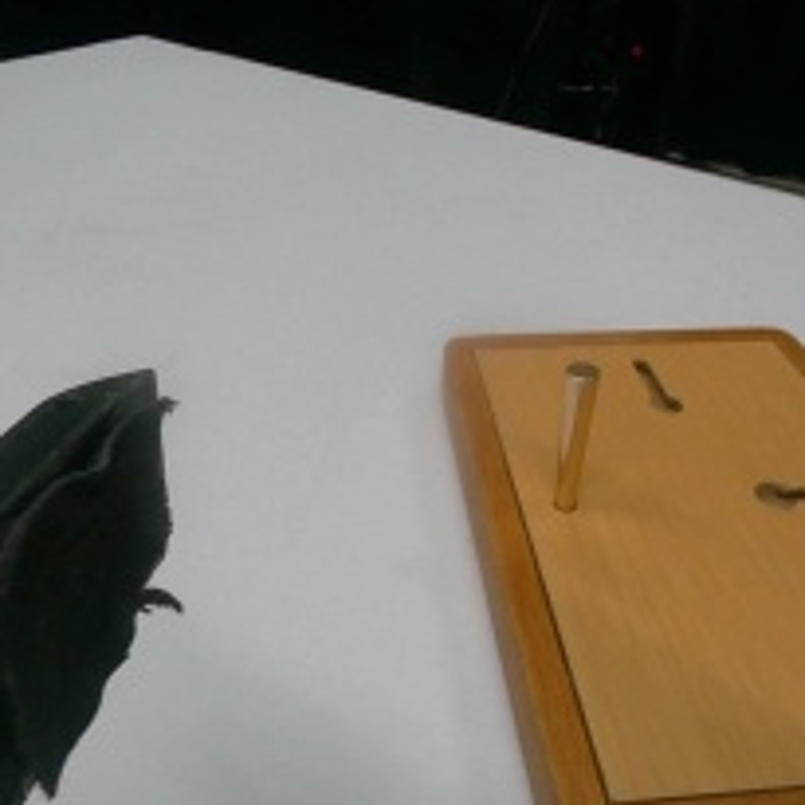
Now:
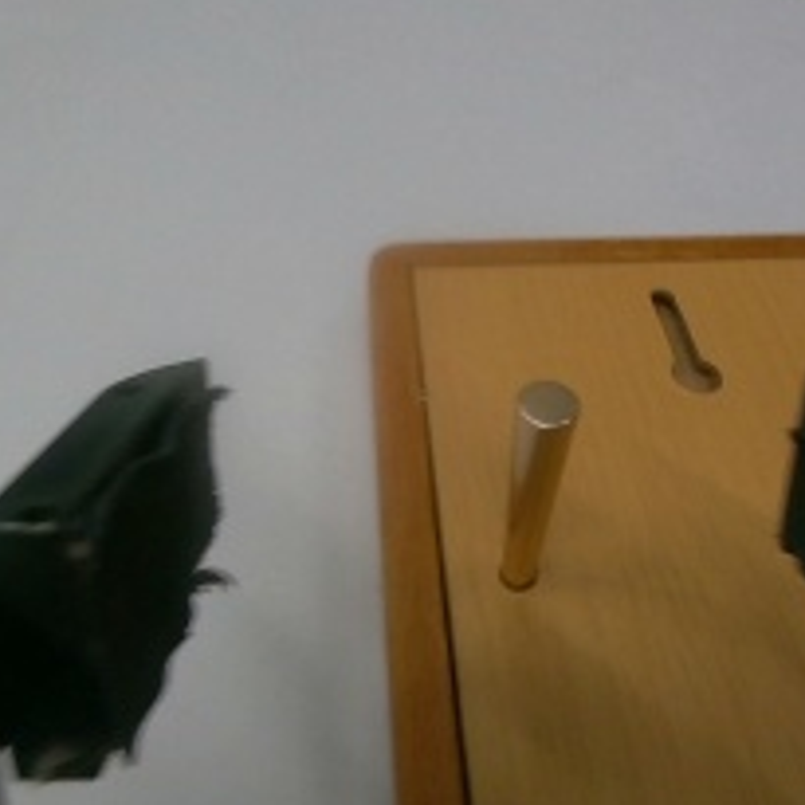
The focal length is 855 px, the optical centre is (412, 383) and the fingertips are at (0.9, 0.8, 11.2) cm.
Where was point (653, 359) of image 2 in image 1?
[637, 396]
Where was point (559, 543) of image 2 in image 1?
[587, 486]
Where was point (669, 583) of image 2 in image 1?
[659, 508]
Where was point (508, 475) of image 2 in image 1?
[553, 453]
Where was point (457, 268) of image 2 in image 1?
[502, 349]
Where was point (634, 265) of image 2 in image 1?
[619, 346]
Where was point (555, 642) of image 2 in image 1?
[597, 543]
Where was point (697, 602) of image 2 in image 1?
[678, 519]
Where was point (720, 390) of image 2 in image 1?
[682, 413]
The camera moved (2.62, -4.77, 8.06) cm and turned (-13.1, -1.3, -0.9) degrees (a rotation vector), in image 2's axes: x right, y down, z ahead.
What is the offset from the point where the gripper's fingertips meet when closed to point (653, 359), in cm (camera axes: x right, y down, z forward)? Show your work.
Match in image 1: (637, 396)
Lens distortion: small
Corrected for the turn = (637, 396) rotated by (13.1, 1.3, 0.9) degrees = (665, 201)
Shift in y = 201 - 359 = -158 px
Pixels from centre = 201 - 383 = -182 px
Depth = (focal length × move down - pixels from centre × move ahead) / shift = (855 × (-4.77) - (-182) × 8.06) / (-158) = (-4078.35 - (-1466.92)) / (-158) = -2611.43 / (-158) = 16.5 cm
Right of the camera = (x - centre x) × depth / focal length = (653 - 412) × 16.5 / 855 = 4.7 cm
Down from the camera = (y - centre y) × depth / focal length = (359 - 383) × 16.5 / 855 = -0.5 cm
Offset = (right, down, depth) - fingertips = (4.7, -0.5, 16.5) - (0.9, 0.8, 11.2) = (3.8, -1.3, 5.3) cm
Between the fingers? no
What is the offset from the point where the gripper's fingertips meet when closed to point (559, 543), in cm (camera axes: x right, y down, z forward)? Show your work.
Match in image 1: (587, 486)
Lens distortion: small
Corrected for the turn = (587, 486) rotated by (13.1, 1.3, 0.9) degrees = (607, 293)
Shift in y = 293 - 543 = -250 px
Pixels from centre = 293 - 383 = -90 px
Depth = (focal length × move down - pixels from centre × move ahead) / shift = (855 × (-4.77) - (-90) × 8.06) / (-250) = (-4078.35 - (-725.4)) / (-250) = -3352.95 / (-250) = 13.4 cm
Right of the camera = (x - centre x) × depth / focal length = (559 - 412) × 13.4 / 855 = 2.3 cm
Down from the camera = (y - centre y) × depth / focal length = (543 - 383) × 13.4 / 855 = 2.5 cm
Offset = (right, down, depth) - fingertips = (2.3, 2.5, 13.4) - (0.9, 0.8, 11.2) = (1.4, 1.7, 2.2) cm
Between the fingers? no
